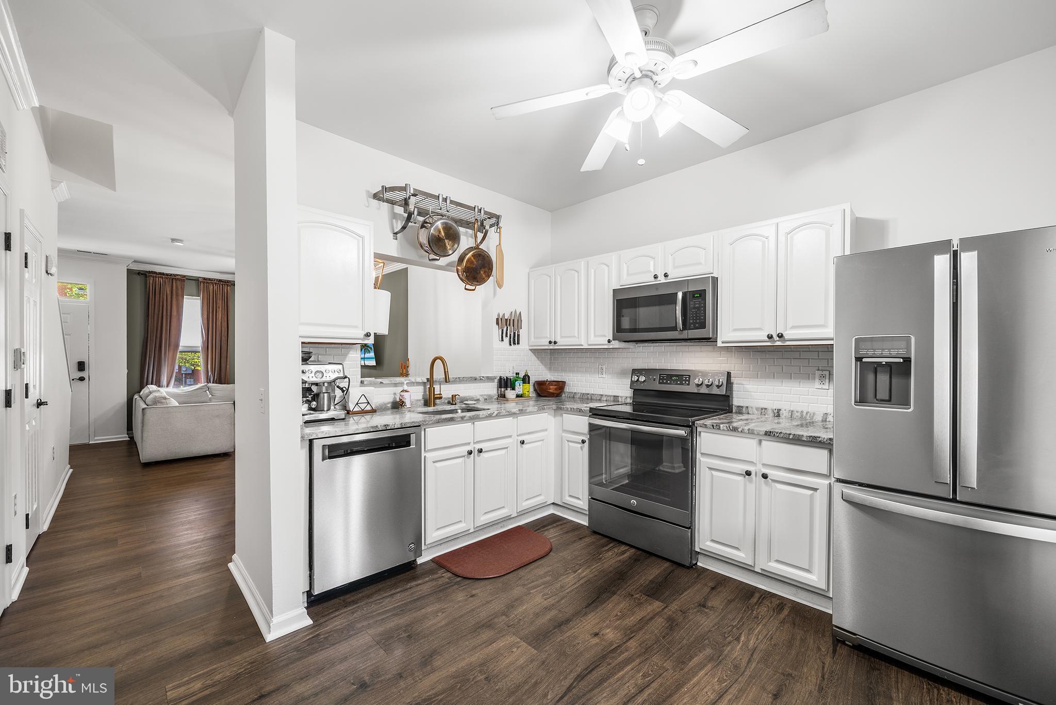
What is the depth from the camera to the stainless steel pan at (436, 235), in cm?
268.3
